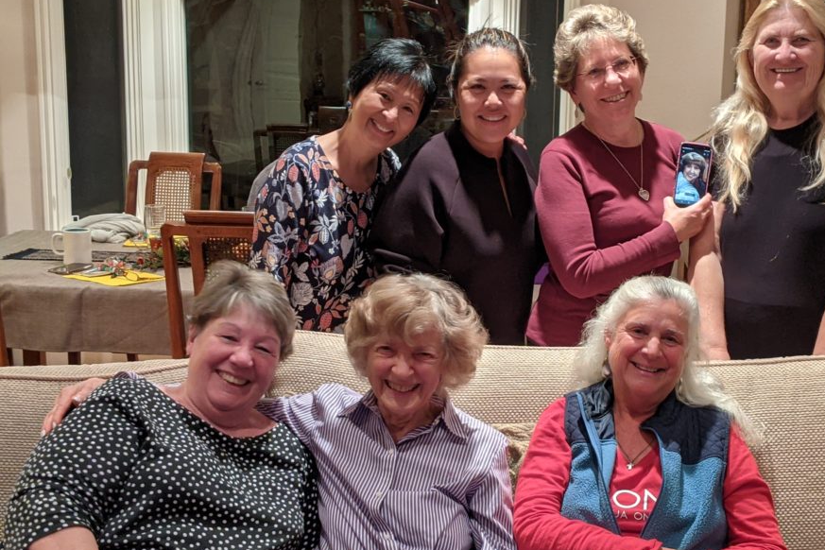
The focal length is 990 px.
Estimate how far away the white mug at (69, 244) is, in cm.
350.0
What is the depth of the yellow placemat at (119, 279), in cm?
333.0
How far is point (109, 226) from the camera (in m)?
4.21
